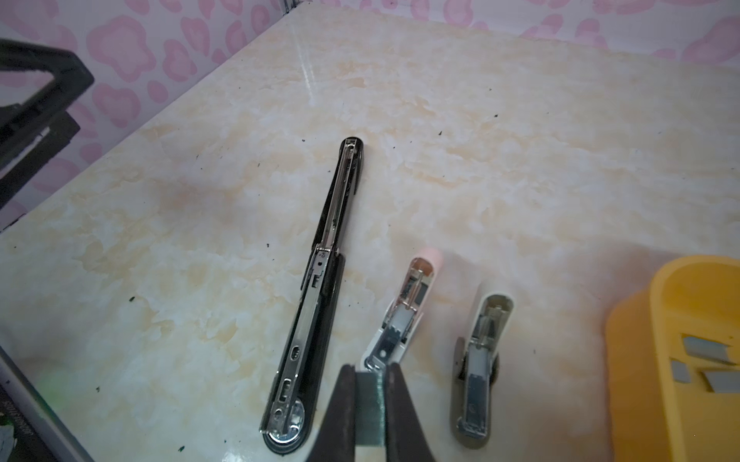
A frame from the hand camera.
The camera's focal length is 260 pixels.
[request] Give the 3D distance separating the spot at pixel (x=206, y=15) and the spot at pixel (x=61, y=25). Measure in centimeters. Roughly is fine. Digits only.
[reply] 22
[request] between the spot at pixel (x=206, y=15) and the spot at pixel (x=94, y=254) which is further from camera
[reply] spot at pixel (x=206, y=15)
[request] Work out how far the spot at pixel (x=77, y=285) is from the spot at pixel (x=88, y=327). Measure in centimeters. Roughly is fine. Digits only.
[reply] 6
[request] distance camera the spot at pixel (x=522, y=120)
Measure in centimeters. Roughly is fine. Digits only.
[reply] 34
